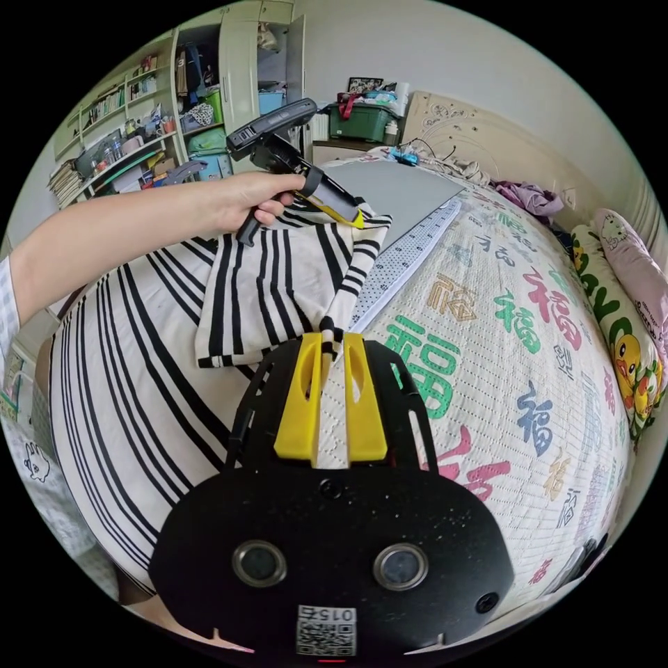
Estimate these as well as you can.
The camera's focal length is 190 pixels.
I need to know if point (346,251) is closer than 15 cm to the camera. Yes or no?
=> no
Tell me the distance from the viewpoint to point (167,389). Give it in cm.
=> ~19.2 cm
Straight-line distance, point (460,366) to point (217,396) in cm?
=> ~30.9 cm
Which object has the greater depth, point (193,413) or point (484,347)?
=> point (484,347)
